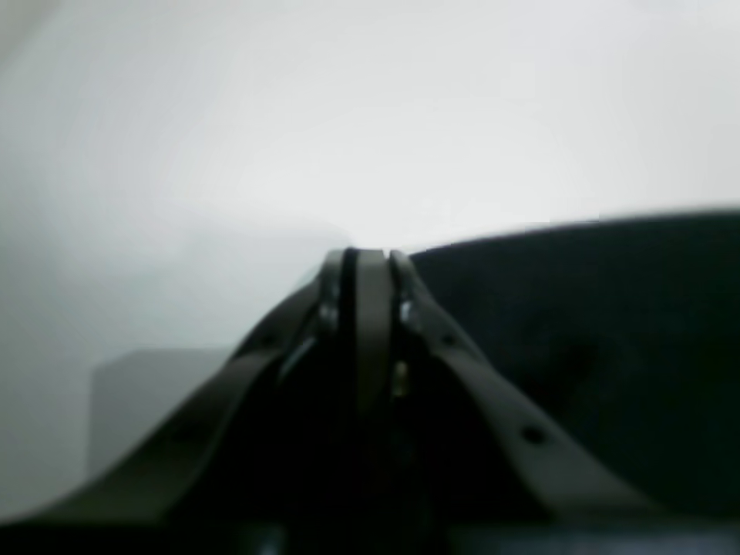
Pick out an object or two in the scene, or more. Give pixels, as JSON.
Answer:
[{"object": "black cloth", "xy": [630, 323]}]

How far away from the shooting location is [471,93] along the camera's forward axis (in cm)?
14.5

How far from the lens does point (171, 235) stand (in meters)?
0.135

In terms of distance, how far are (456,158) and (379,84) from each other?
3.7cm

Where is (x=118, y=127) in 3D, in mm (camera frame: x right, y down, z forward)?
(-84, -50, 137)

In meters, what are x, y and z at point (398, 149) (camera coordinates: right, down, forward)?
(0.010, -0.043, 0.142)

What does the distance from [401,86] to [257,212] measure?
0.066m

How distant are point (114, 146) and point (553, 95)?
14.8 centimetres

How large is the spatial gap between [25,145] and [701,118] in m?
0.226

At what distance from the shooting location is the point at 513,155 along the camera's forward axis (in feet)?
0.463

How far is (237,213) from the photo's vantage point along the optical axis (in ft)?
0.448

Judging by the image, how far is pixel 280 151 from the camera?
140mm

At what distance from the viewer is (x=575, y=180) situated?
13.8cm

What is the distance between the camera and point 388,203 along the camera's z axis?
5.48 inches

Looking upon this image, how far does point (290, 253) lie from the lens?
0.447ft
